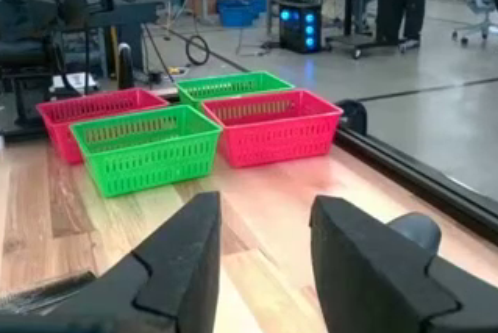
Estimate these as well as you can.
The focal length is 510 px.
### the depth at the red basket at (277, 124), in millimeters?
That's 587 millimeters.

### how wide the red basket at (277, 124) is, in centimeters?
I'd estimate 14 centimeters.

